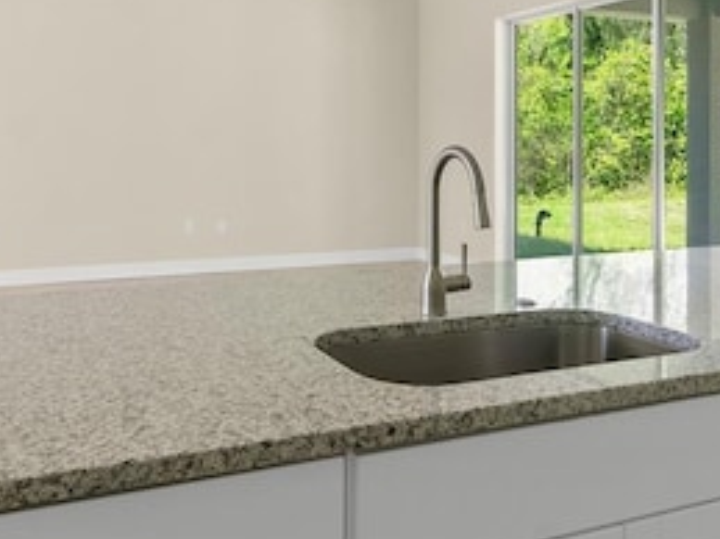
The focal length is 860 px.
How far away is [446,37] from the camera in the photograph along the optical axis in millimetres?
7432

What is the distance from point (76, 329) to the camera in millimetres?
1507

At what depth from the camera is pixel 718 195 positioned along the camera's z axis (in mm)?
4996

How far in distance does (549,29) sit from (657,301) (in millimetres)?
4966

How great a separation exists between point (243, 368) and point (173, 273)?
6006 millimetres

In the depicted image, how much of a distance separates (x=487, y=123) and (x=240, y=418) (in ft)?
20.5

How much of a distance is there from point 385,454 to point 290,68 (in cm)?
659

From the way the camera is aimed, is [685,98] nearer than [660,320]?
No

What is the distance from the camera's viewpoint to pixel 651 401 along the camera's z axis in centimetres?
124

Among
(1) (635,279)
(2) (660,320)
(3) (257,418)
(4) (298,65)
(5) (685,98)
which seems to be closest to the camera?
(3) (257,418)

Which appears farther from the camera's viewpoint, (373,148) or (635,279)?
(373,148)

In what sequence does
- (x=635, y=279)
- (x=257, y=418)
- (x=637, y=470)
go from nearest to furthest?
(x=257, y=418) → (x=637, y=470) → (x=635, y=279)

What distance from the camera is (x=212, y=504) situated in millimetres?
980

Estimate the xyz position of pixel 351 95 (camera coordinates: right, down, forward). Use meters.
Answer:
(-0.08, -1.58, 7.62)

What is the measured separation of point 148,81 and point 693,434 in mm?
6205

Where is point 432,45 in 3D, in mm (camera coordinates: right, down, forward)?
(653, -2046, 7644)

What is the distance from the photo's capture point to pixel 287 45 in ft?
23.9

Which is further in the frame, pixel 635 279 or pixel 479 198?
pixel 635 279

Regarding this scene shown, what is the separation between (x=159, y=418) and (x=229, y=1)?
6.49 metres

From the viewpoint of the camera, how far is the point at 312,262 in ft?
25.2

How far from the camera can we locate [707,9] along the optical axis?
497 centimetres

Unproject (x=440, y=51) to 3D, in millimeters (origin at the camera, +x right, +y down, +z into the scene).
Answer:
(717, -1966, 7535)

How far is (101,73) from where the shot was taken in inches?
262
